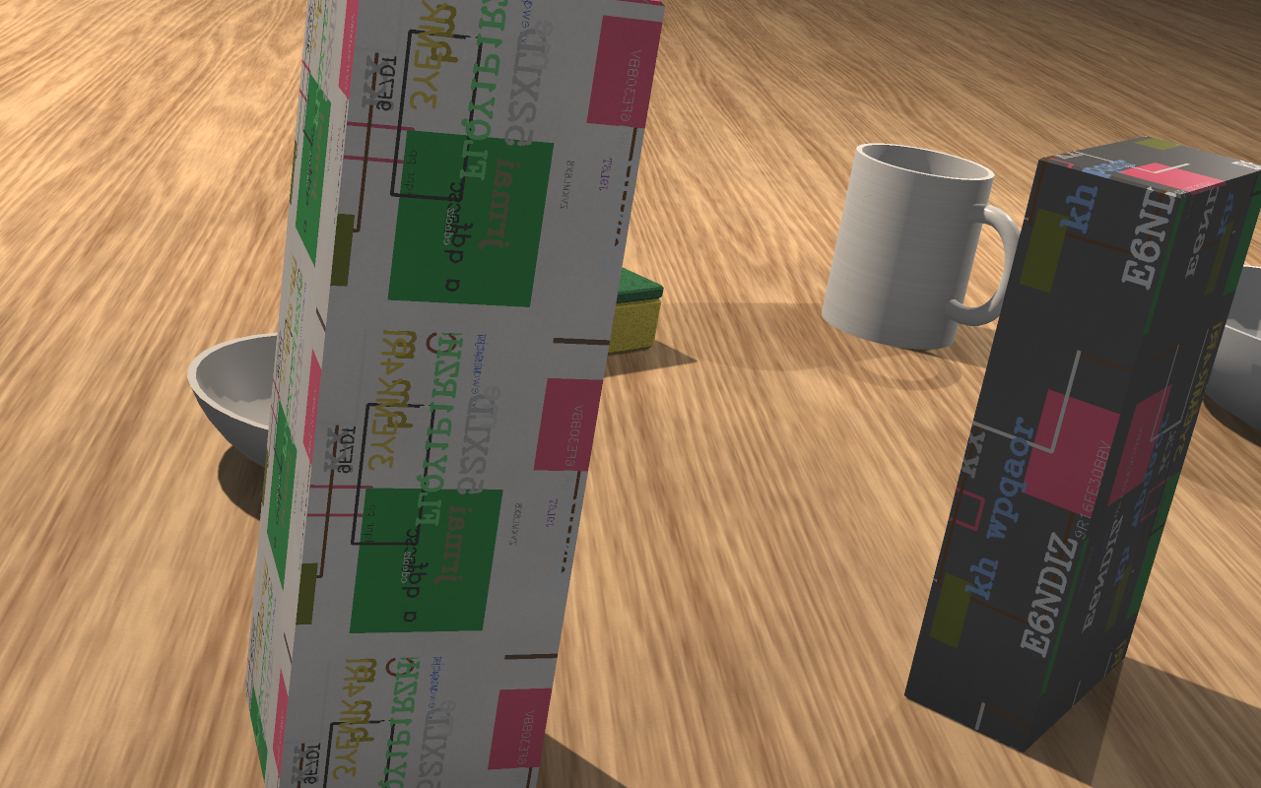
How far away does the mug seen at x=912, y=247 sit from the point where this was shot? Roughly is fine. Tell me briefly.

Approximately 854 mm.

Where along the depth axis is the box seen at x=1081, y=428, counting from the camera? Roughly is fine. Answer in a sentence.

I'd say 466 mm.

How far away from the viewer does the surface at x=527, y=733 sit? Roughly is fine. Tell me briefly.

Depth: 416 mm.

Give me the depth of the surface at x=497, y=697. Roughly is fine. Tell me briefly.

About 409 mm from the camera.

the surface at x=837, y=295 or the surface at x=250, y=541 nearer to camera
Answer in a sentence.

The surface at x=250, y=541 is in front.

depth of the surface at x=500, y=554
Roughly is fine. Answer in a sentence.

It's 393 mm away.

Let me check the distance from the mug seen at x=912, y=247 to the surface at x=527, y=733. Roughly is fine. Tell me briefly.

Straight line: 499 mm.

